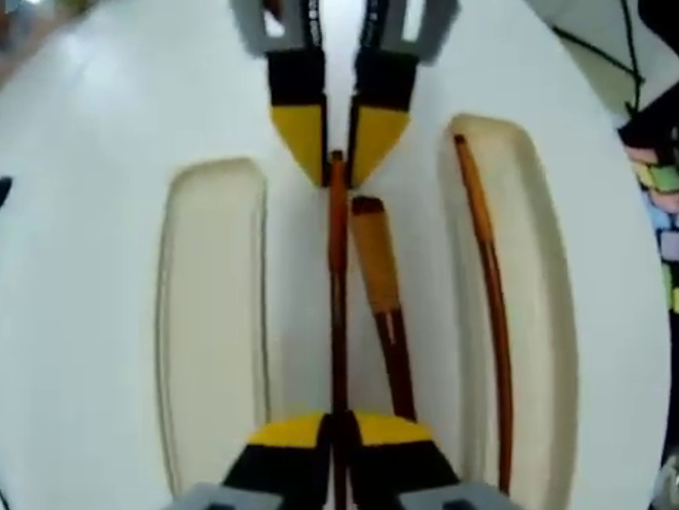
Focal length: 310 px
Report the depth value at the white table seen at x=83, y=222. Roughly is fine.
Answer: 153 millimetres
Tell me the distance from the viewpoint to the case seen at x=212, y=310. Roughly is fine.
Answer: 134 millimetres
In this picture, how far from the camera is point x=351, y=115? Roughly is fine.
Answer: 118 millimetres
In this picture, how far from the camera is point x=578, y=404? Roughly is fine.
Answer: 113 millimetres
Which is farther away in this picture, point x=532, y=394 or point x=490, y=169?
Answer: Point x=490, y=169
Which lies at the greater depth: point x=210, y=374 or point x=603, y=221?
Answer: Point x=603, y=221
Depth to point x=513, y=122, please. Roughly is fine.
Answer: 141 millimetres
